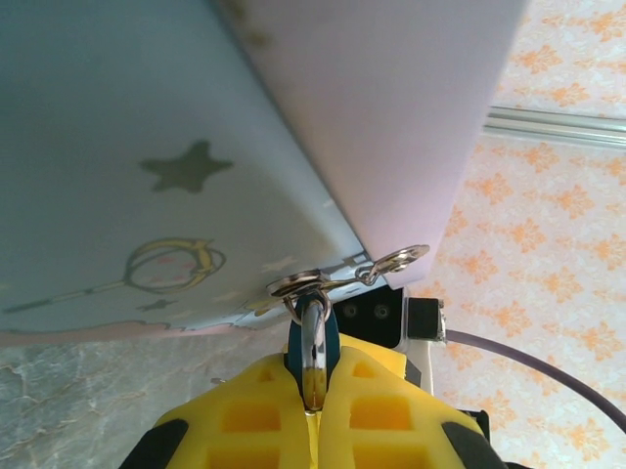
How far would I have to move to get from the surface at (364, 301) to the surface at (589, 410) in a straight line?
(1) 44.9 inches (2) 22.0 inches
(2)
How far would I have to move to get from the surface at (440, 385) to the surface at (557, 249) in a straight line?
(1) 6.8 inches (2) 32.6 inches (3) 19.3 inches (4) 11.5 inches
(4)
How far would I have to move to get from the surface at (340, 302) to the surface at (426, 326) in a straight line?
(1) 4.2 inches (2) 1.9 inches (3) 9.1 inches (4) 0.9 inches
(2)
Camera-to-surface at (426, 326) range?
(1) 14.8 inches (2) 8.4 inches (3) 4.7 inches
(2)
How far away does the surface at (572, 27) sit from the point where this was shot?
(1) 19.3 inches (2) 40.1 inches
(1)
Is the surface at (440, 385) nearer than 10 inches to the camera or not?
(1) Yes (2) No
(2)
